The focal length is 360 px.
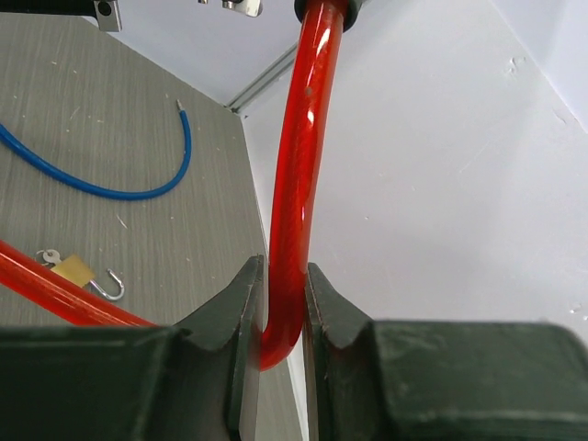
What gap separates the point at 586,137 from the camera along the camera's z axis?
50.3cm

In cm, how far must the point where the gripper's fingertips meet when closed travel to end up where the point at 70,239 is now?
42.8

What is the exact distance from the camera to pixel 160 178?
64.4 cm

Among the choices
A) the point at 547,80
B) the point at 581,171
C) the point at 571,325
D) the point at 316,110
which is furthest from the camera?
the point at 547,80

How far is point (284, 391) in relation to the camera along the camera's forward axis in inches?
25.28

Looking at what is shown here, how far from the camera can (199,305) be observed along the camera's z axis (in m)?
0.59

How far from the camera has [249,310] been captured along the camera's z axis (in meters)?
0.09

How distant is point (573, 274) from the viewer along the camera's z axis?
47.5 cm

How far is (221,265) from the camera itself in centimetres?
66.4

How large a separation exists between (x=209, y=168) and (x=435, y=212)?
1.501ft

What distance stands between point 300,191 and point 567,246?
0.53 meters

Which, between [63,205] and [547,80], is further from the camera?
[547,80]

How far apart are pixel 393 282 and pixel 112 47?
70.0 centimetres

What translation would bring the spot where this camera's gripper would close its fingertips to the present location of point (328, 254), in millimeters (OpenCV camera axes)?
(81, 42, 572)

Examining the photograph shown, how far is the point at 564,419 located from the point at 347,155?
744 millimetres

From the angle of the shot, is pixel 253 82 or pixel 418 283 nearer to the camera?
pixel 418 283

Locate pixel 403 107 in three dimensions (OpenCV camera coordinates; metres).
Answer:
(0.222, -0.227, 0.695)

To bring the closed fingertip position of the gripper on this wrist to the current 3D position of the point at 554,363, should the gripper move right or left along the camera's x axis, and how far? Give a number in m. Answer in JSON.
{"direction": "right", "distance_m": 0.026}

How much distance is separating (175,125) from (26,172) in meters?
0.33

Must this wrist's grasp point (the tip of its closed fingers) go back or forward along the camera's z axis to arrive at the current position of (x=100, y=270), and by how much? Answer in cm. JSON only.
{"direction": "forward", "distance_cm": 33.3}

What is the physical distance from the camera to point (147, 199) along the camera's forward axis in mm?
600

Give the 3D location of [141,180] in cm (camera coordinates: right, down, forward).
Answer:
(-25.0, -7.5, 61.0)

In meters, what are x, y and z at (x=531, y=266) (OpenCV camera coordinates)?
(0.343, 0.060, 0.505)

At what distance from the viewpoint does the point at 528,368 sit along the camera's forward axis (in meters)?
0.03

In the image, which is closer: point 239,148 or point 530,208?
point 530,208

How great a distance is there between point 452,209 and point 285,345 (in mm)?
550

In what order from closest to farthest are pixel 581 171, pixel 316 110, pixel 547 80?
pixel 316 110, pixel 581 171, pixel 547 80
